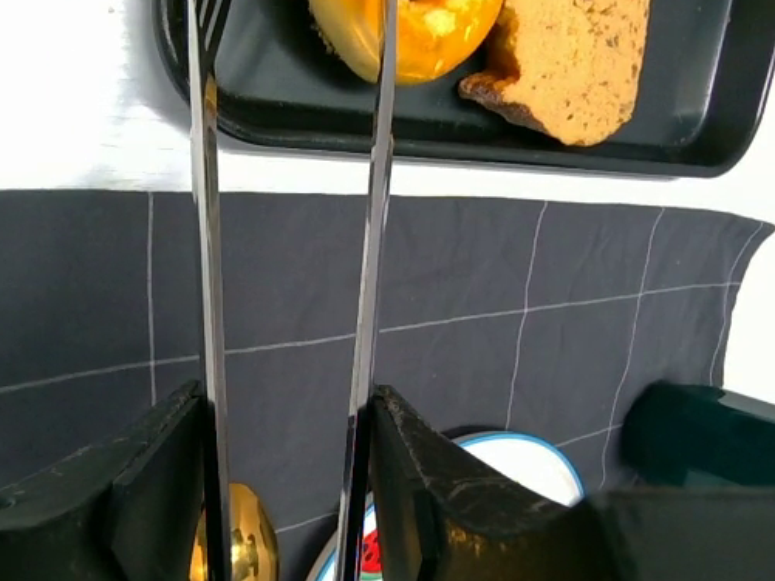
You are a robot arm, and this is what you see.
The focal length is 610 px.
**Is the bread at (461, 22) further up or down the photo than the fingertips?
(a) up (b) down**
(a)

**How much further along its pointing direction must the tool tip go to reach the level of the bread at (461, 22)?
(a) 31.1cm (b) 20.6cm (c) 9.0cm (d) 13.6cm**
(d)

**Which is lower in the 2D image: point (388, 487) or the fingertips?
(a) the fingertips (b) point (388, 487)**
(b)

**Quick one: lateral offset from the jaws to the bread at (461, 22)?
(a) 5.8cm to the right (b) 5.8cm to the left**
(a)

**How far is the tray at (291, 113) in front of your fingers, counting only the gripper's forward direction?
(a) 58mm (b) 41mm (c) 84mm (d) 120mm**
(d)

